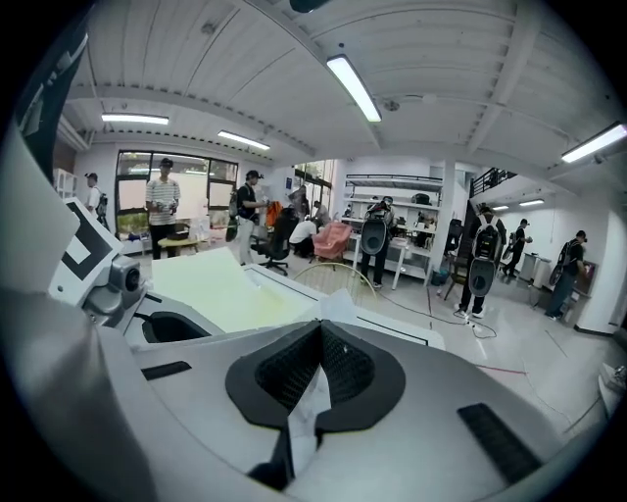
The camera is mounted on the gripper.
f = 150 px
- From this vantage point, how far off is the spot at (427, 227) in m? Tell me briefly.
- The spot at (427, 227) has a depth from the camera of 2.31 meters.
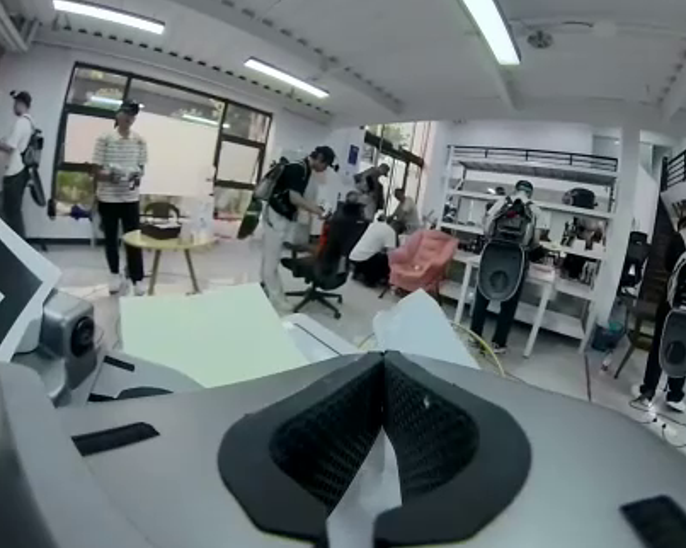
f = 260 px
- From this vantage point, how far off is the spot at (266, 31) in m? Tell me briefly.
- The spot at (266, 31) has a depth from the camera of 1.94 meters.
